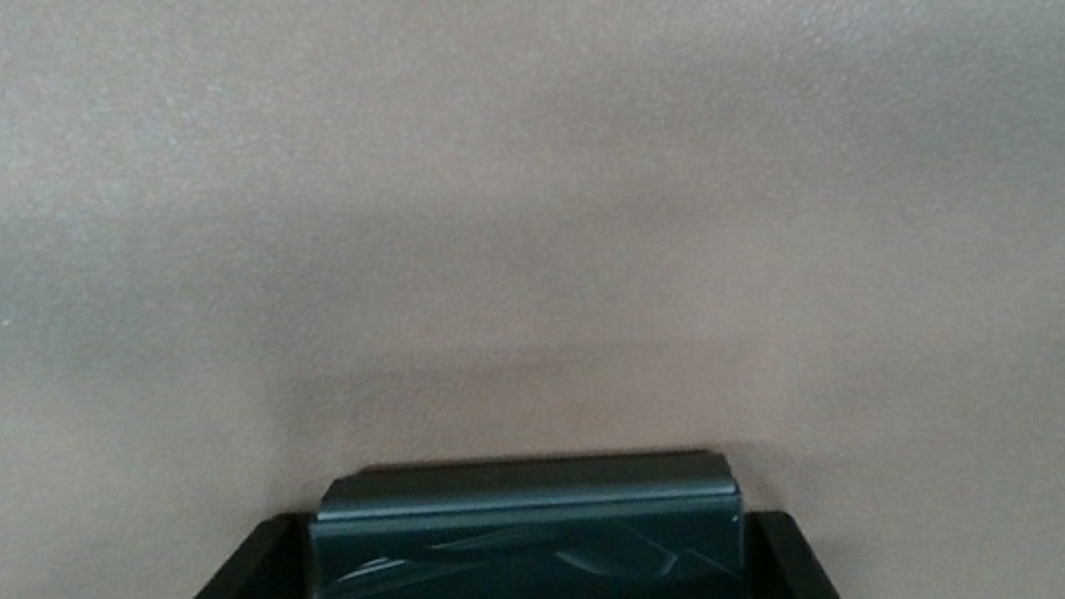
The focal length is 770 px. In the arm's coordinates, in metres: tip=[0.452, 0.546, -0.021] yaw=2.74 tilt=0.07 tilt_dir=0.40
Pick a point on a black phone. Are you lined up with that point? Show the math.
Black phone: at (534, 578)
Where the gripper would land: (527, 532)
Offset right in the picture ≈ 0.005 m
Offset up in the picture ≈ 0.012 m (measured in the arm's xy plane; from this camera angle, the point appears below the landing spot)
Picture right, in the arm's axes = (cos(yaw), sin(yaw)) = (cos(2.74), sin(2.74)) = (-0.920, 0.391)
Picture up, in the arm's axes = (-sin(yaw), cos(yaw)) = (-0.391, -0.920)
Move = offset right × picture right + offset up × picture up = 0.005 × (-0.920, 0.391) + 0.012 × (-0.391, -0.920) = (-0.009, -0.009) m
New position = tip + move = (0.452, 0.546) + (-0.009, -0.009) = (0.443, 0.537) m
Distance to move = √((-0.009)² + (-0.009)²) = 0.013 m
Lined up (within 0.02 m)? 0.013 < 0.02, so yes
